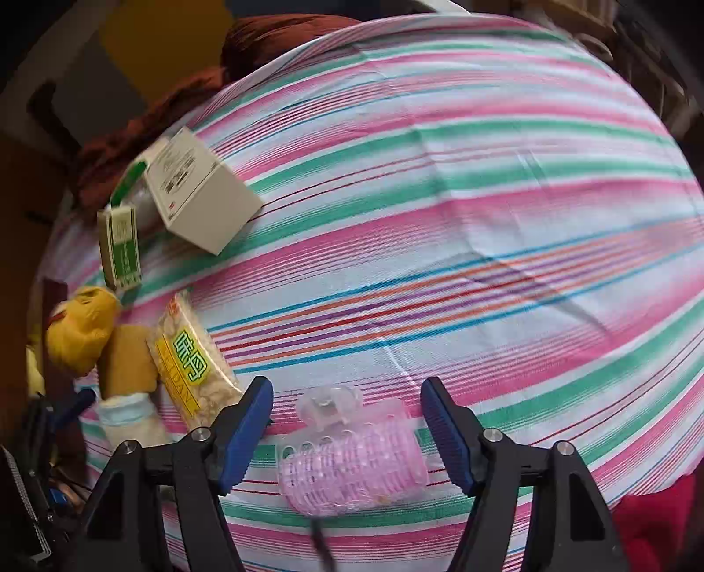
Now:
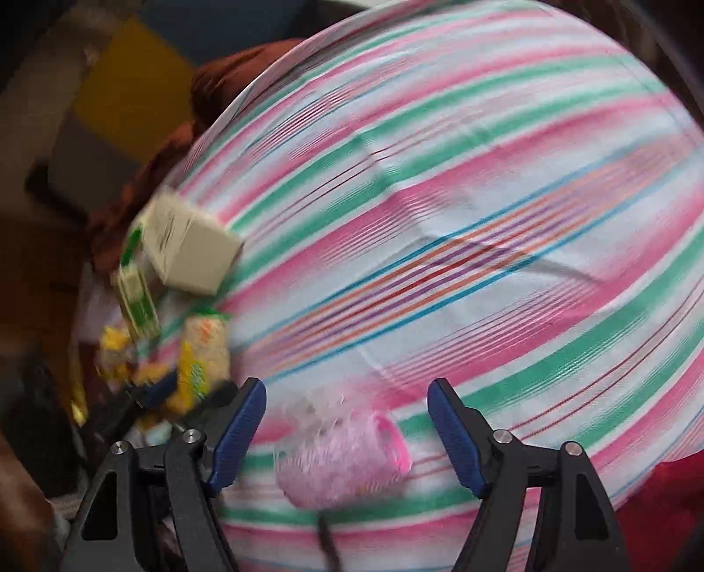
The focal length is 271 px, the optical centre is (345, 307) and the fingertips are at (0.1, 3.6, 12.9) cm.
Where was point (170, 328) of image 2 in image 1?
[155, 284]
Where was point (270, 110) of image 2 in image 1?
[319, 77]
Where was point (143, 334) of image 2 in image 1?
[120, 283]
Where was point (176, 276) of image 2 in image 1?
[181, 223]
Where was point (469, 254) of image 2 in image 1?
[509, 280]
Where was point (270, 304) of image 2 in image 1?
[290, 280]
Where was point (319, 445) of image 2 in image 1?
[341, 450]
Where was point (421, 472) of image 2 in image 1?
[430, 482]
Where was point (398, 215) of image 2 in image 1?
[448, 222]
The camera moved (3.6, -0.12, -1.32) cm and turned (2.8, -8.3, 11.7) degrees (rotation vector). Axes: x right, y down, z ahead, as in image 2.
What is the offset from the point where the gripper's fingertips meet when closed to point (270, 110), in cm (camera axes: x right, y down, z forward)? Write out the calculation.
Match in image 1: (319, 77)
Lens distortion: noticeable, but triangulation still works here
With the camera's turn undone = (319, 77) rotated by (-2.8, 8.3, -11.7) degrees = (316, 108)
Disparity in x = 316 − 270 = 46 px
Pixels from centre = 316 − 345 = -29 px
Depth = (focal length × move right − pixels from centre × move ahead) ÷ disparity = (271 × 3.6 − (-29) × (-1.32)) ÷ 46 = (975.6 − 38.28) ÷ 46 = 937.32 ÷ 46 = 20.4 cm
Right of the camera ≈ -7.3 cm
Down from the camera ≈ -19.0 cm
From the fingertips = (right, down, depth) − fingertips = (-7.3, -19.0, 20.4) − (0.1, 3.6, 12.9) = (-7.4, -22.6, 7.5) cm
Between the fingers? no
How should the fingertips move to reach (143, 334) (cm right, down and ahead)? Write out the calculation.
Match in image 1: (120, 283)
Lens distortion: too large to triangulate
Depth by eye ≈ 23.2 cm
Right of the camera ≈ -22.0 cm
Down from the camera ≈ 3.0 cm
From the fingertips = (right, down, depth) − fingertips = (-22.0, 3.0, 23.2) − (0.1, 3.6, 12.9) = (-22.1, -0.6, 10.3) cm
Between the fingers? no
